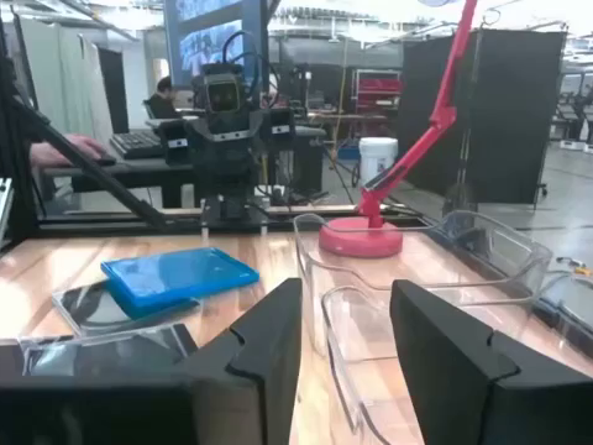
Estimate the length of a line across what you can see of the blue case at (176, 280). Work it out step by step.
Physical size ≈ 17.8 cm
Edges: (110, 291), (250, 268)
Size in the image = √((250 - 110)² + (291 - 268)²) = 142 px
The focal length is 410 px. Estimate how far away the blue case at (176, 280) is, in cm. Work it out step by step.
Distance = focal length · physical size / size in the image = 410 · 17.8 / 142 = 51.4 cm
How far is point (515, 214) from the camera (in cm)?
401.6
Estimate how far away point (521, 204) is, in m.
4.162
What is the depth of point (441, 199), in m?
4.218
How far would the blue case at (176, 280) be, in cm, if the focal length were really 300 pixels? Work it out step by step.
Distance = focal length · physical size / size in the image = 300 · 17.8 / 142 = 37.6 cm
